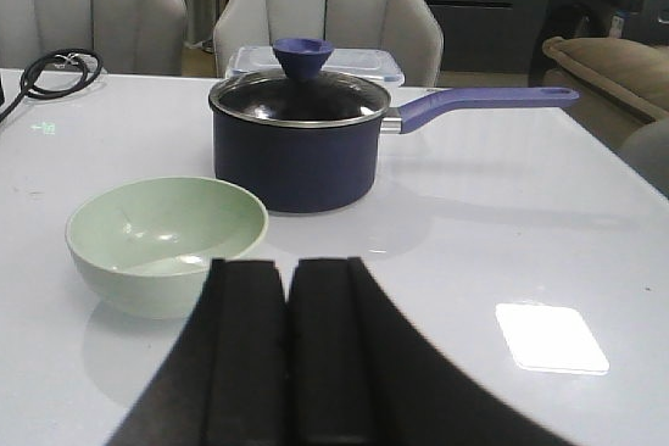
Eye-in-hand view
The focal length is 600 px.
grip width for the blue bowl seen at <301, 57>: 0.046 m
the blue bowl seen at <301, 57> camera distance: 0.542 m
